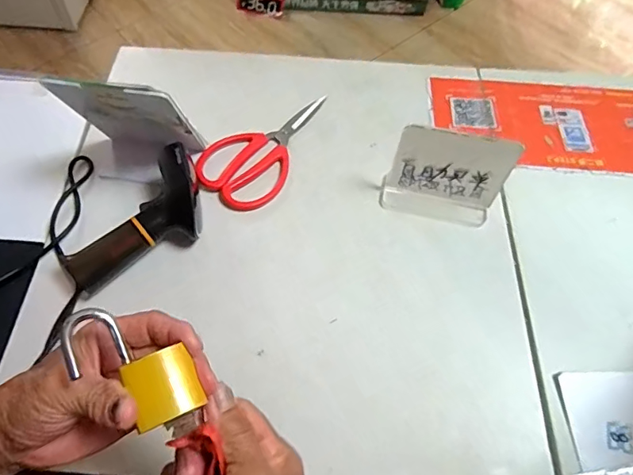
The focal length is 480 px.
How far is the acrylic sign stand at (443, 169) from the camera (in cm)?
47.7
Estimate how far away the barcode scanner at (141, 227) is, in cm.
47.1
